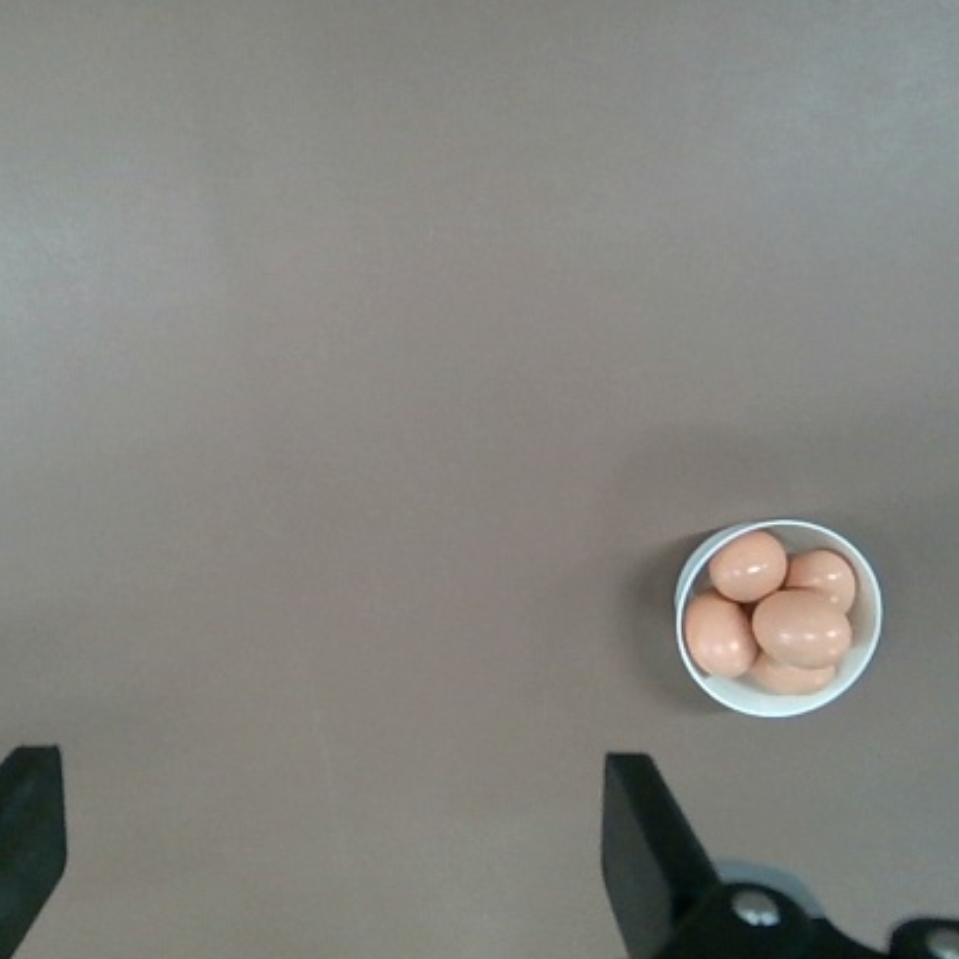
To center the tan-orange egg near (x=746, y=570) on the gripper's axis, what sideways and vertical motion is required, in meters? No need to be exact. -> right: 0.21, down: 0.06
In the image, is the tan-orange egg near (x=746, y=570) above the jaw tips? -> yes
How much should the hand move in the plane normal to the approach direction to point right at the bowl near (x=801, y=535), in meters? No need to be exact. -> right: 0.25, down: 0.04
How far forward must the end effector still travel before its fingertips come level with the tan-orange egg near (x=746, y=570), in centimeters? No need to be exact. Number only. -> 35
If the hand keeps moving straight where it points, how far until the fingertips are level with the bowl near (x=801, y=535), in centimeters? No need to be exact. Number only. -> 37
